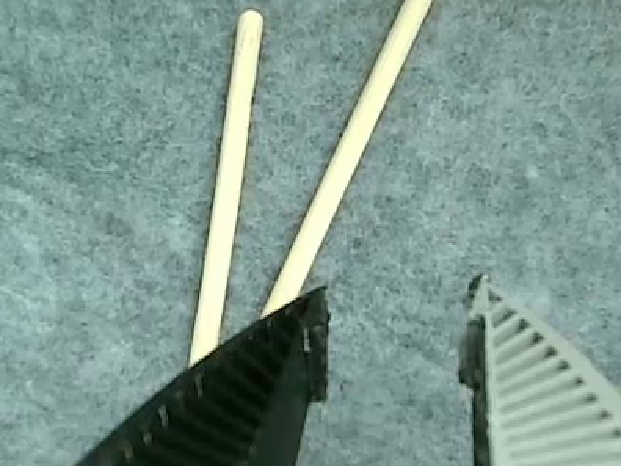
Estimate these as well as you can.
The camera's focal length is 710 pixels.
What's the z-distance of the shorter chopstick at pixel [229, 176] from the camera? 15 cm
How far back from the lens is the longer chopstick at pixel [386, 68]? 15 cm
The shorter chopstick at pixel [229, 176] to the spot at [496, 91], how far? 6 cm
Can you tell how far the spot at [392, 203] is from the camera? 16 cm
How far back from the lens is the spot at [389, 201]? 16 cm
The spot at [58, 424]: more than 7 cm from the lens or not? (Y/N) Y
